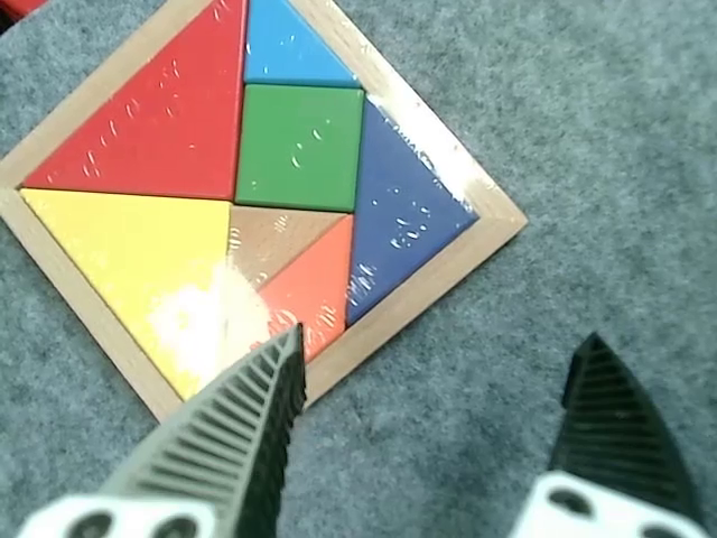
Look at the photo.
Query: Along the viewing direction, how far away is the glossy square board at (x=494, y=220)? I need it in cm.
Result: Looks like 18.2 centimetres.
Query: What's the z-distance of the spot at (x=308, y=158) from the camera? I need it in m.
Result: About 0.190 metres.
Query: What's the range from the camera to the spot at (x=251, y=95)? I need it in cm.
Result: 19.1 centimetres.
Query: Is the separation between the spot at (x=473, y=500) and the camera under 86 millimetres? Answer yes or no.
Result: no
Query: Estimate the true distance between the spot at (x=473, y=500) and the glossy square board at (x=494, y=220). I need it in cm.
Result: It comes to 10.4 centimetres.
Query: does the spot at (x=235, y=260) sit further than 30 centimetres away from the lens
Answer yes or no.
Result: no
